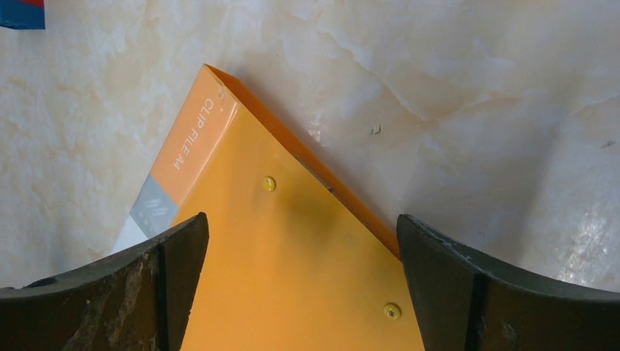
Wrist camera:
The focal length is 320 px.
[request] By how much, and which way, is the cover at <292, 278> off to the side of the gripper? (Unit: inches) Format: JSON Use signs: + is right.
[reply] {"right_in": -0.2}
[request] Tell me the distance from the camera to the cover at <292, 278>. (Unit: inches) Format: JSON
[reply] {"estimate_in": 6.8}
